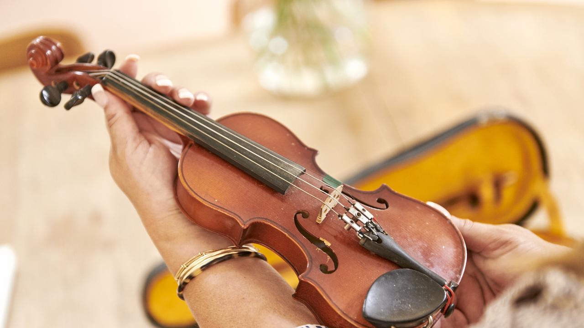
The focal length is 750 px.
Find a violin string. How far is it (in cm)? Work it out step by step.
Position in the image: (243, 139)
Opposite edges: (110, 69), (352, 204)
Apparent size = √((352 − 110)² + (204 − 69)²) = 277 px
Actual size ≈ 20.5 cm
Depth = focal length × actual size ÷ apparent size = 750 × 20.5 ÷ 277 = 55.5 cm
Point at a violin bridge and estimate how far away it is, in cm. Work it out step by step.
Position in the image: (329, 203)
Opposite edges: (316, 222), (341, 184)
Apparent size = √((341 − 316)² + (222 − 184)²) = 45 px
Actual size ≈ 3.1 cm
Depth = focal length × actual size ÷ apparent size = 750 × 3.1 ÷ 45 = 51.7 cm
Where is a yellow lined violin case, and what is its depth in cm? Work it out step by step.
Position in the image: (440, 176)
Opposite edges: (142, 298), (545, 152)
Apparent size = √((545 − 142)² + (298 − 152)²) = 429 px
Actual size ≈ 42.1 cm
Depth = focal length × actual size ÷ apparent size = 750 × 42.1 ÷ 429 = 73.6 cm
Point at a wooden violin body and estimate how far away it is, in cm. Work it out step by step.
Position in the image: (281, 232)
Opposite edges: (179, 167), (459, 281)
Apparent size = √((459 − 179)² + (281 − 167)²) = 302 px
Actual size ≈ 20.5 cm
Depth = focal length × actual size ÷ apparent size = 750 × 20.5 ÷ 302 = 50.9 cm
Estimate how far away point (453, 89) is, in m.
0.889
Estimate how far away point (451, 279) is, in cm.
48.0
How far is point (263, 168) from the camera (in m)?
0.525
